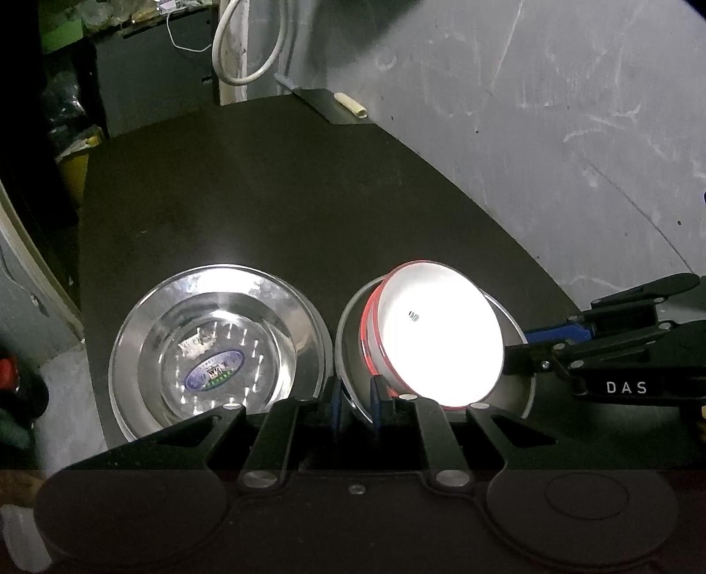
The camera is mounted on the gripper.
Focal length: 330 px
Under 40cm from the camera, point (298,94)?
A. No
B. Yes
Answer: A. No
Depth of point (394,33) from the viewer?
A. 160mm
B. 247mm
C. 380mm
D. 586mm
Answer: C. 380mm
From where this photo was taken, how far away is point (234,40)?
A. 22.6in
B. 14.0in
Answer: A. 22.6in
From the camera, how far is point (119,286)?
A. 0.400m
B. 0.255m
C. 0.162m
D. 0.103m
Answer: B. 0.255m
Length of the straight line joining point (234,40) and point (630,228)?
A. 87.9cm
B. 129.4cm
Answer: A. 87.9cm
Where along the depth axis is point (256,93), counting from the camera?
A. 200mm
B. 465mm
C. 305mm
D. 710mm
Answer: D. 710mm
